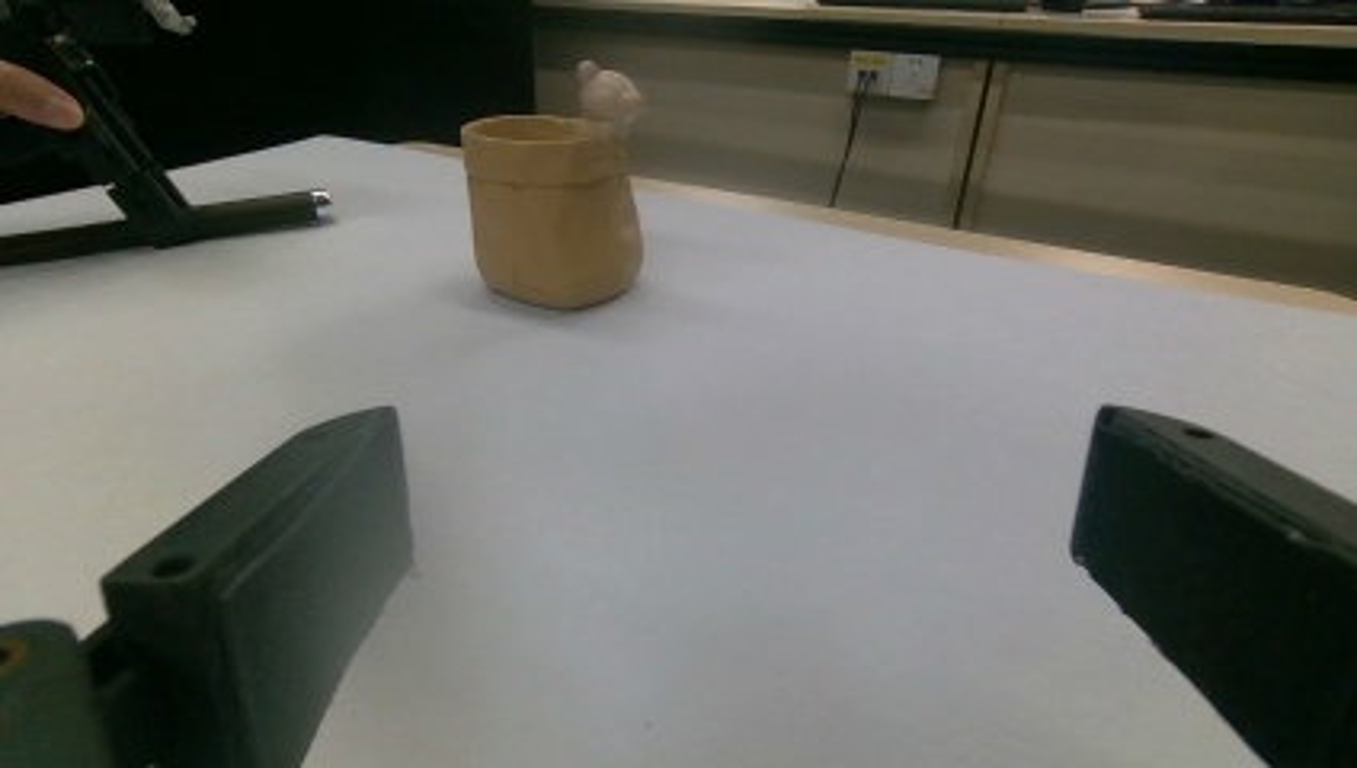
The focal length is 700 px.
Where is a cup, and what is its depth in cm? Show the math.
Location: (552, 206)
Edge pixels: (468, 185), (632, 185)
Apparent size = 632 - 468 = 164 px
Physical size ≈ 7.5 cm
Distance = focal length * physical size / apparent size = 700 * 7.5 / 164 = 32.0 cm
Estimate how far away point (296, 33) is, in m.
1.05
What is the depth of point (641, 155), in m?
1.69
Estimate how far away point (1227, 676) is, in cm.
7.1
